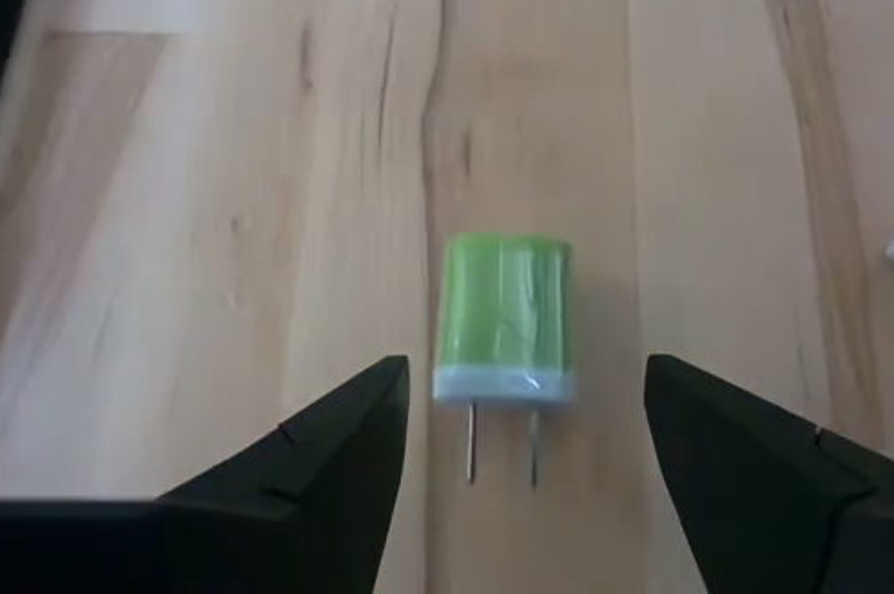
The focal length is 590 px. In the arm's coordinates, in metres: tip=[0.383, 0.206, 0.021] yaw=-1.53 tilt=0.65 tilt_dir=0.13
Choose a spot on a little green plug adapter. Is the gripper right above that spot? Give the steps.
Little green plug adapter: pixel (510, 321)
Going straight down, the gripper lands at: (532, 376)
Offset right in the picture: about -0.005 m
Offset up in the picture: about 0.010 m
Picture right, in the arm's axes = (cos(yaw), sin(yaw)) = (cos(-1.53), sin(-1.53)) = (0.041, -0.999)
Picture up, in the arm's axes = (-sin(yaw), cos(yaw)) = (0.999, 0.041)
Move = offset right * picture right + offset up * picture up = -0.005 * (0.041, -0.999) + 0.010 * (0.999, 0.041) = (0.010, 0.005) m
Goal = tip + move = (0.383, 0.206) + (0.010, 0.005) = (0.393, 0.211) m
Length of the move = sqrt(0.010^2 + 0.005^2) = 0.011 m
Lined up (within 0.02 m)? 0.011 < 0.02, so yes
